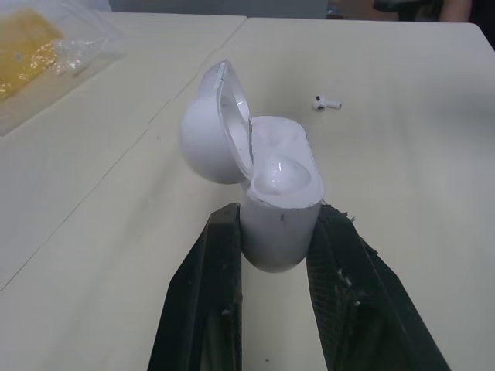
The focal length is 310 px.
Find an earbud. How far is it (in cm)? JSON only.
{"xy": [320, 103], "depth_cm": 30.1}
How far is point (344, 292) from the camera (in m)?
0.061
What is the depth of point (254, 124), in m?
0.089
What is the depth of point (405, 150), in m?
0.251
